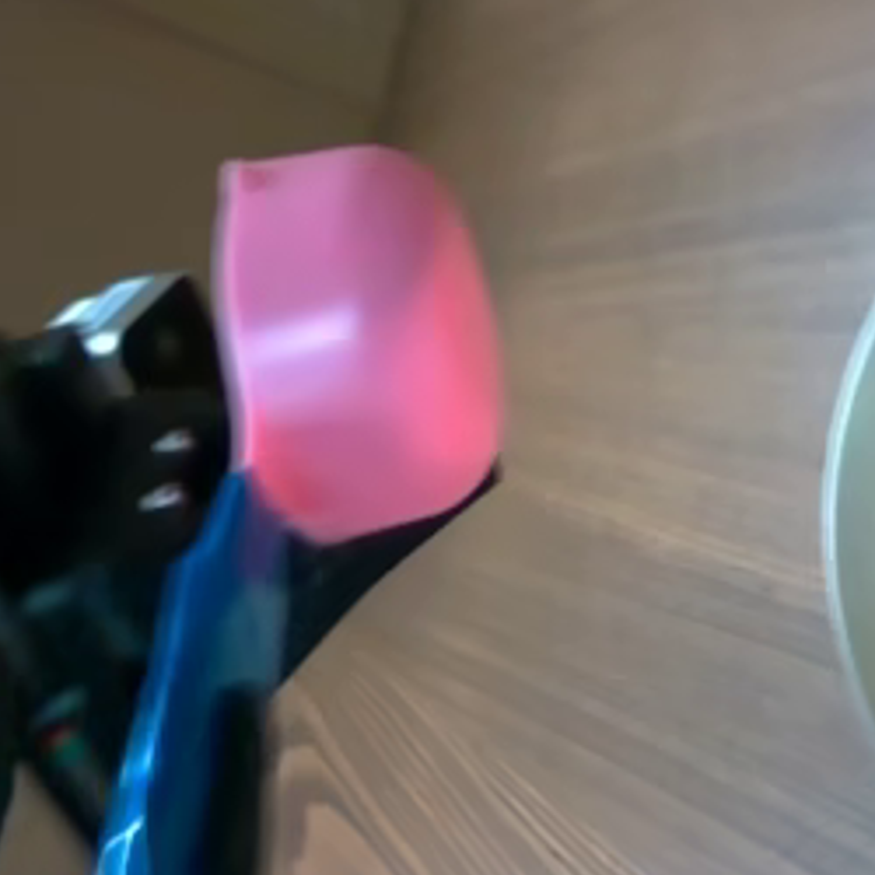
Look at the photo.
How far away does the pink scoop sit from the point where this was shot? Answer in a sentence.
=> The camera sees the pink scoop at a depth of 0.185 m.
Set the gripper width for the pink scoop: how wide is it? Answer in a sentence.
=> The real-world width of the pink scoop is close to 0.046 m.
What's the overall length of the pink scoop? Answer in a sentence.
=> Physically, the pink scoop is about 0.067 m in length.
